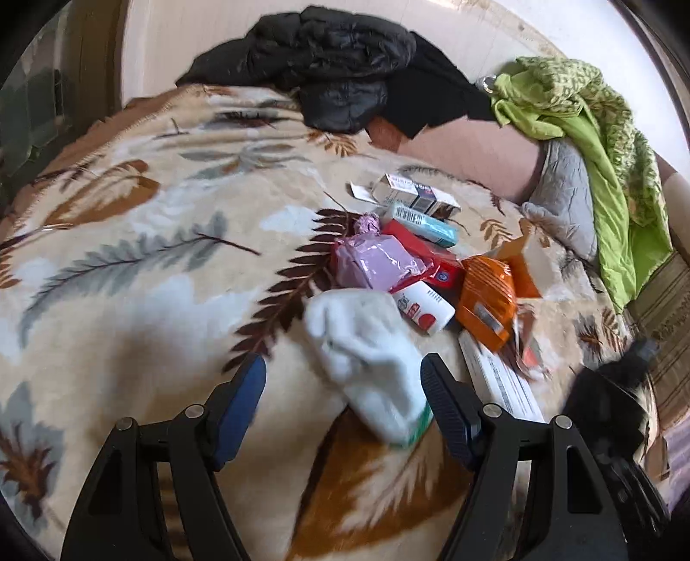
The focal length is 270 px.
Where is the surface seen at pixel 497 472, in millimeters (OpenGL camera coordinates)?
(38, -45, -45)

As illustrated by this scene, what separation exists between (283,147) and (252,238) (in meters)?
0.220

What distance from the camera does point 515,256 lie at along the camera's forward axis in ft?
0.624

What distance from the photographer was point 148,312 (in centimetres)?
14.4

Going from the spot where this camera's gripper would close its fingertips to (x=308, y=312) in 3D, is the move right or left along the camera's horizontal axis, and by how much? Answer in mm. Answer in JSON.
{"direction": "left", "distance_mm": 20}

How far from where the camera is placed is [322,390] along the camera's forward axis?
0.516 feet

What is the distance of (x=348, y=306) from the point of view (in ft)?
0.493

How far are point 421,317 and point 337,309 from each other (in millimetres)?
88

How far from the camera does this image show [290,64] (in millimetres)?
380

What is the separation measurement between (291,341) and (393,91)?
55.9 cm

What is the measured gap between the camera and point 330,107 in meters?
0.416

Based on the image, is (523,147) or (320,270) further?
(523,147)

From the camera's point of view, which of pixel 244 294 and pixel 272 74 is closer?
pixel 244 294

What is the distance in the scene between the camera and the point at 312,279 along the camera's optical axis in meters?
0.214

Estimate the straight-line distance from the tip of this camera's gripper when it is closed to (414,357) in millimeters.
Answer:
41

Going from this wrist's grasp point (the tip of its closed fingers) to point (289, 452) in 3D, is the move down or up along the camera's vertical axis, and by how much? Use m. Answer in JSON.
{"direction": "down", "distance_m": 0.057}

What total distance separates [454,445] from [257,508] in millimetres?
108

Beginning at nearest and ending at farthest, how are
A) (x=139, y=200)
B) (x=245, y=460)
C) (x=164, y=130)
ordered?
(x=245, y=460) < (x=139, y=200) < (x=164, y=130)

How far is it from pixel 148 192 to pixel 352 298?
25.4 centimetres

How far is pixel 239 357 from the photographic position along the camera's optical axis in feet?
0.499

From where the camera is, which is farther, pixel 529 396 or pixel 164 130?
pixel 164 130

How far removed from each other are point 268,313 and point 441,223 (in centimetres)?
18.0

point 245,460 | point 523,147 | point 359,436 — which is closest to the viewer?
point 245,460

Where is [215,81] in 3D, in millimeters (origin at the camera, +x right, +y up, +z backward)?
(-282, 451, -399)

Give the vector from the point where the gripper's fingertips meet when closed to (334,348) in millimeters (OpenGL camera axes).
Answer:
(-5, 0, -16)

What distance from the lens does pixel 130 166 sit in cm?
22.3

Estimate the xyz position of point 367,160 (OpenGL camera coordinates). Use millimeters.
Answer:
(40, 214, -413)
